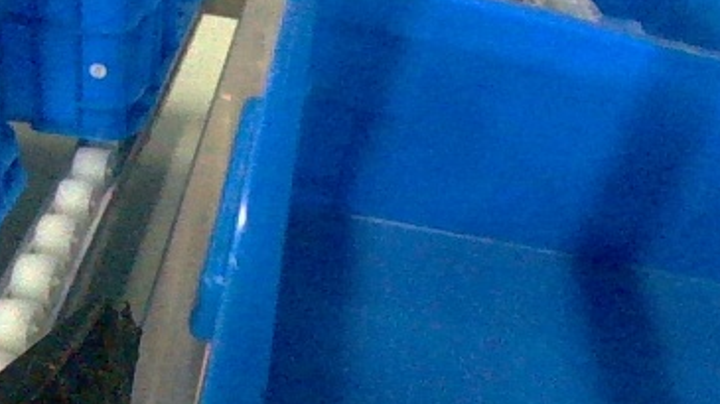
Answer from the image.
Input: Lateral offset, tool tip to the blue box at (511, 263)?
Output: Right: 64 millimetres
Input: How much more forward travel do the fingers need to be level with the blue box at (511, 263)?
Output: 325 millimetres
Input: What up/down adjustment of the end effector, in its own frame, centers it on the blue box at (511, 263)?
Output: Down: 247 millimetres
